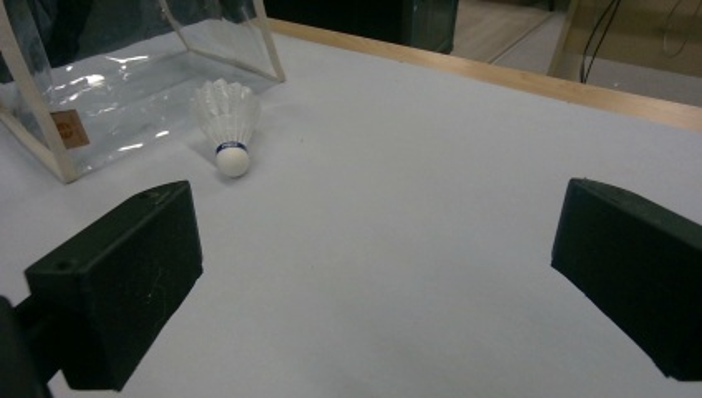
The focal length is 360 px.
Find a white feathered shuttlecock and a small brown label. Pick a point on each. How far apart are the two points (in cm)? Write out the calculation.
White feathered shuttlecock: pixel (227, 105), depth ≈ 30.6 cm
Small brown label: pixel (67, 120), depth ≈ 29.2 cm
Gap across the image ≈ 12.8 cm
Depth gap = 30.6 − 29.2 = 1.4 cm
Total distance = √(gap across the image² + depth gap²) = √(12.8² + 1.4²) = 12.9 cm
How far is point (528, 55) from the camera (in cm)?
210.9
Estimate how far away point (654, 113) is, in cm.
35.1
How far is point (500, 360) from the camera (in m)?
0.18
